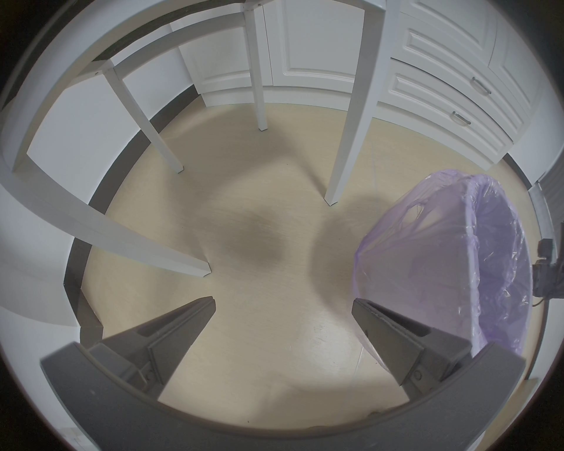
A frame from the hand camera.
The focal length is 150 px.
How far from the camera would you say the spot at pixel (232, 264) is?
Roughly 31.4 cm.
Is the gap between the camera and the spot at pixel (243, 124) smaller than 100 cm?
Yes.
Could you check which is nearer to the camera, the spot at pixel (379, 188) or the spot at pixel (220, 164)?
The spot at pixel (379, 188).
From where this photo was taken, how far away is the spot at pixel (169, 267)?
Roughly 20.5 cm.
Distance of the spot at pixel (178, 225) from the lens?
Roughly 36.4 cm.
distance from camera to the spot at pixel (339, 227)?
Roughly 32.9 cm.
